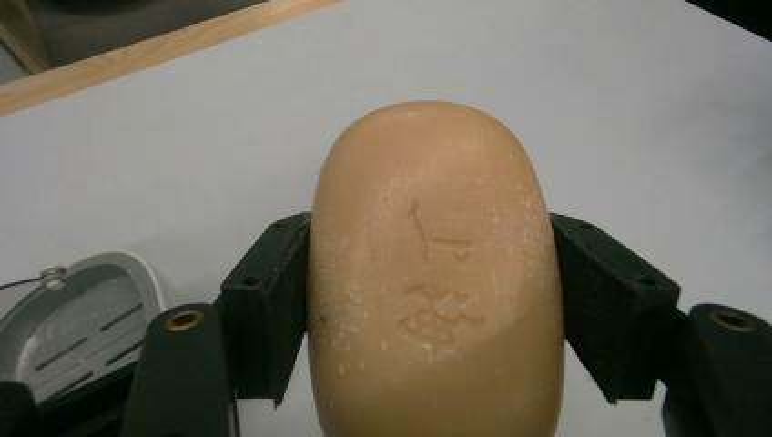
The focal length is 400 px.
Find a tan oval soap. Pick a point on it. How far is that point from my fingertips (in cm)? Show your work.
Where the fingertips would meet: pixel (419, 244), depth ≈ 11.4 cm
Tan oval soap: pixel (436, 304), depth ≈ 7.2 cm
Forward = object depth - fingertip depth = 7.2 - 11.4 = -4.2 cm
Right of the fingertips ≈ -0.1 cm
Down from the fingertips ≈ 0.8 cm
Distance = √(forward² + right² + down²) = √((-4.2)² + (-0.1)² + 0.8²) = 4.3 cm
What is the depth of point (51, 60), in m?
1.181
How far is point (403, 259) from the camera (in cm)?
7.5
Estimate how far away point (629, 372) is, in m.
0.069
